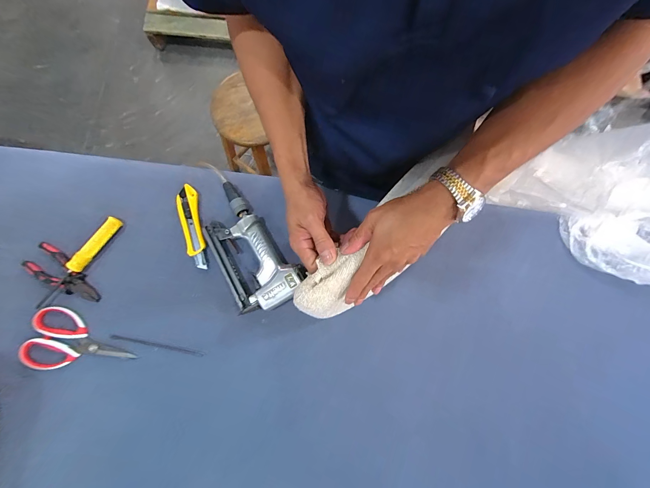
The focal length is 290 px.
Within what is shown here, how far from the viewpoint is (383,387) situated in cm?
52.1

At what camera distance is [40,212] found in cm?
56.9

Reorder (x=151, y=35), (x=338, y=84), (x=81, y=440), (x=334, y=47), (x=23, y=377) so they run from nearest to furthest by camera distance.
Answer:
(x=334, y=47)
(x=338, y=84)
(x=81, y=440)
(x=23, y=377)
(x=151, y=35)

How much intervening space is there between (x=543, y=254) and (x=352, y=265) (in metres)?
0.42

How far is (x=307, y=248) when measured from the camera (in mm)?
369

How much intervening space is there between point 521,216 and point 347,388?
46.0 cm

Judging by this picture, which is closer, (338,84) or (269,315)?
(338,84)

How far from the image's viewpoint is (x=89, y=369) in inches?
19.63

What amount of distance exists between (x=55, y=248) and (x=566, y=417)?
93.8 centimetres

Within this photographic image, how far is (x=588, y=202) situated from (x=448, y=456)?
0.63m

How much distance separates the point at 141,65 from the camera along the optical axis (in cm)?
148.8

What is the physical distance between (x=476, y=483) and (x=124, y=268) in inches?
28.10

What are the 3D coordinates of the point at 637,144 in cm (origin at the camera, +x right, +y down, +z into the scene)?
(80.8, -25.8, 74.8)

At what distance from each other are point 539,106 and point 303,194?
0.26m

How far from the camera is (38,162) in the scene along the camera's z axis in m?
0.65

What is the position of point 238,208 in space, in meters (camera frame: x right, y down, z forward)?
(-0.162, -0.067, 0.538)

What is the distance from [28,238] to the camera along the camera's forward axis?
56.2 centimetres

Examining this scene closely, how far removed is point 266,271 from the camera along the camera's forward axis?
0.51 metres

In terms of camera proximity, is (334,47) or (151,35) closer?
(334,47)

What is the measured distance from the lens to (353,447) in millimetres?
492

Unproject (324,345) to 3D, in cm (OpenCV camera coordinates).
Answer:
(0.0, 18.7, 53.0)

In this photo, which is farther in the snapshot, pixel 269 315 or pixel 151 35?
pixel 151 35

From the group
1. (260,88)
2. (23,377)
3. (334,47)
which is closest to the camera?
(334,47)
